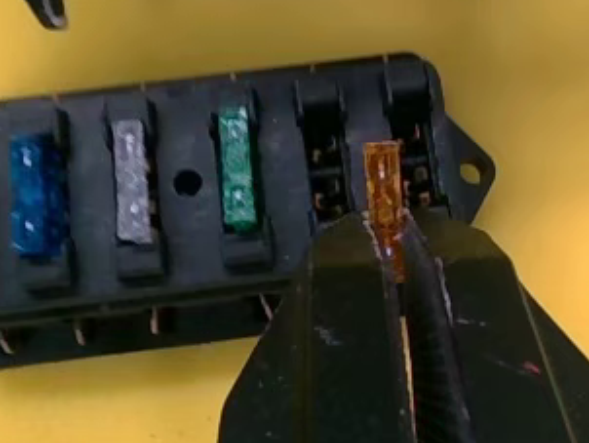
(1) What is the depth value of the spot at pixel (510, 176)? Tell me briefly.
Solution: 154mm from the camera.
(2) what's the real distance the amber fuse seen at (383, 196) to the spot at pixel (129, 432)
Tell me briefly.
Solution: Roughly 74mm in a straight line.
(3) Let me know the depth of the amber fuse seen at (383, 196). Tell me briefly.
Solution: 104mm or so.
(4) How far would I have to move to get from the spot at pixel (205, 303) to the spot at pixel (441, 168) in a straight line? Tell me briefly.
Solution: About 47mm apart.
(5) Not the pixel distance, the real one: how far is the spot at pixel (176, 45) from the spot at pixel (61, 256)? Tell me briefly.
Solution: Around 57mm.
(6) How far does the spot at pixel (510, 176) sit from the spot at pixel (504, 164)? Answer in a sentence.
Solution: It comes to 3mm.
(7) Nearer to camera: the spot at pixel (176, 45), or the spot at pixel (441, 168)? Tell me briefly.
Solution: The spot at pixel (441, 168), I think.
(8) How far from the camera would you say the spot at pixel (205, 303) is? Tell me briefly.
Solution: Depth: 134mm.
